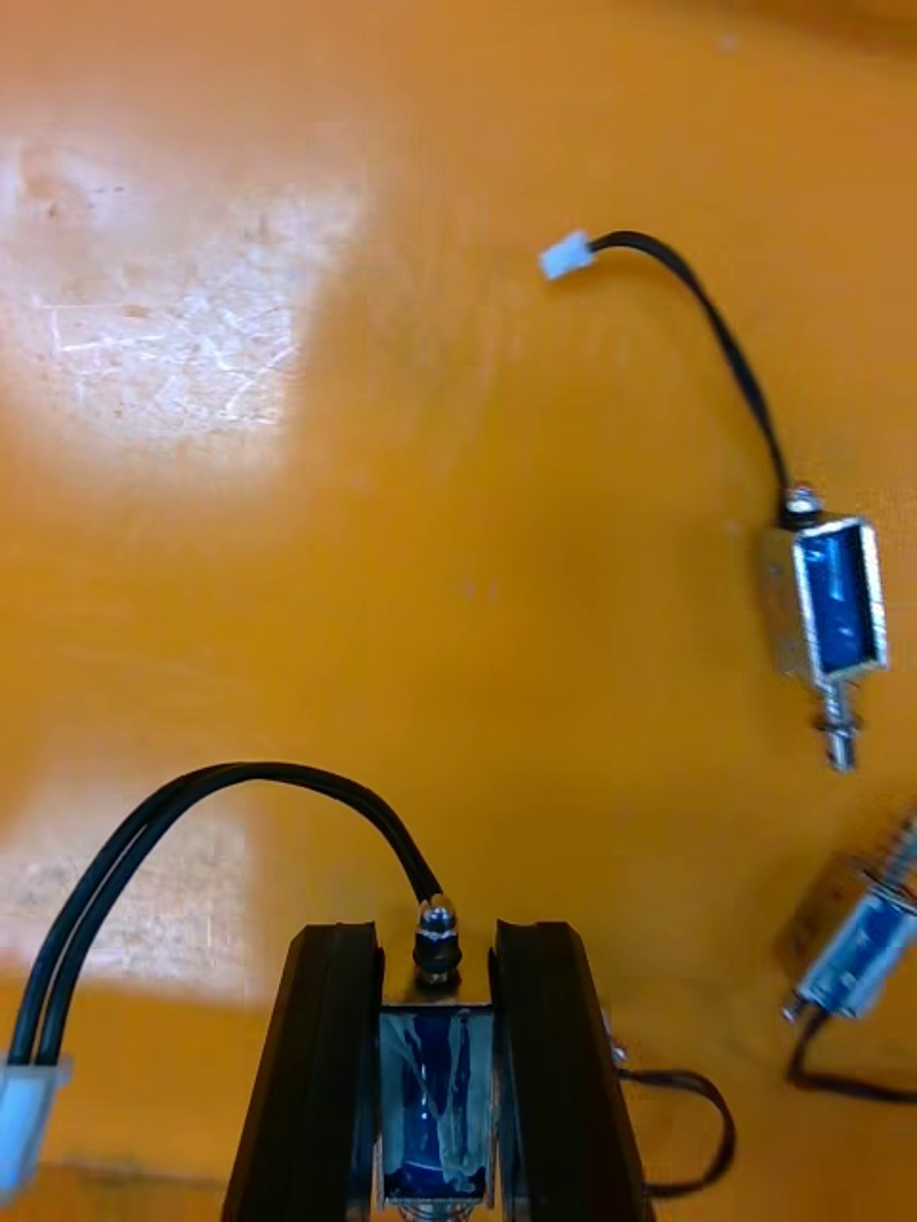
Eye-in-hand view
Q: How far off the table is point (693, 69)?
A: ~0.000 metres
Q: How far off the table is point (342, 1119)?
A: ~0.086 metres
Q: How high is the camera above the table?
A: ~0.146 metres
